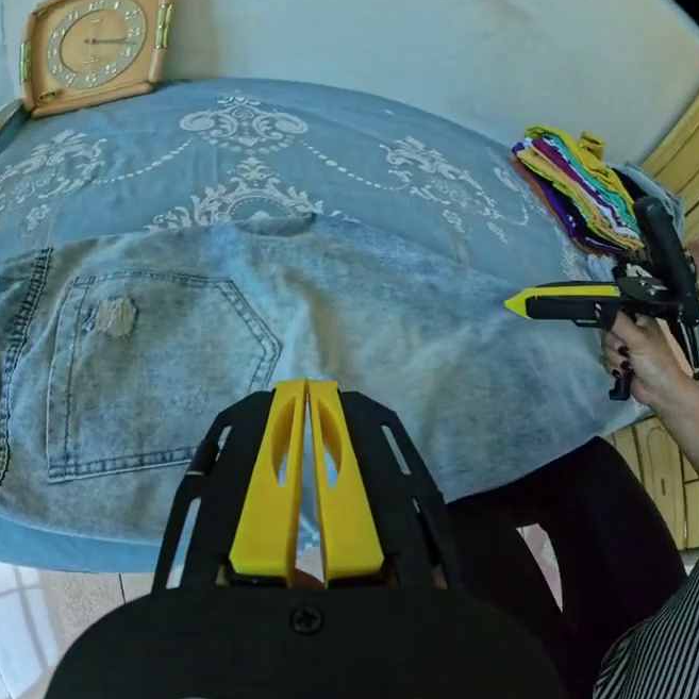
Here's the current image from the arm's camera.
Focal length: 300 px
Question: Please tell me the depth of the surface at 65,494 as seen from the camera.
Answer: Around 6.5 inches

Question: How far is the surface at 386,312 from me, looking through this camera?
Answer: Around 15.6 inches

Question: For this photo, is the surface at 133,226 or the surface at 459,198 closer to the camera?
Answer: The surface at 133,226

